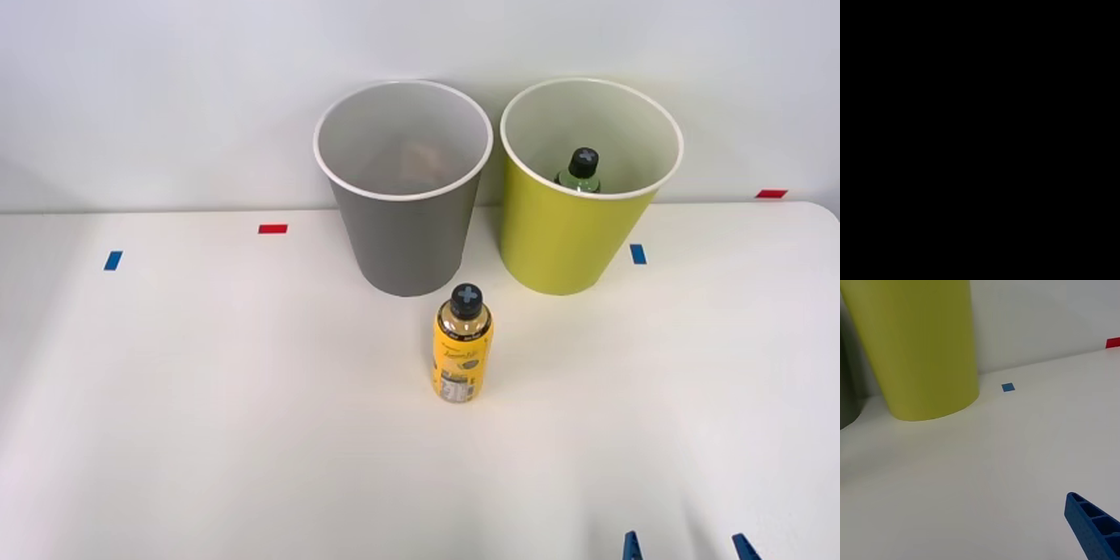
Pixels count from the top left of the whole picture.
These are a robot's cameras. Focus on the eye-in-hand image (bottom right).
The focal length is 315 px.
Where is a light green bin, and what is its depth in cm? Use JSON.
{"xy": [915, 329], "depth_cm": 41.6}
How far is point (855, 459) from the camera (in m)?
0.412
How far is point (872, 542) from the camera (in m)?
0.266
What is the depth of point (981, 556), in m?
0.231
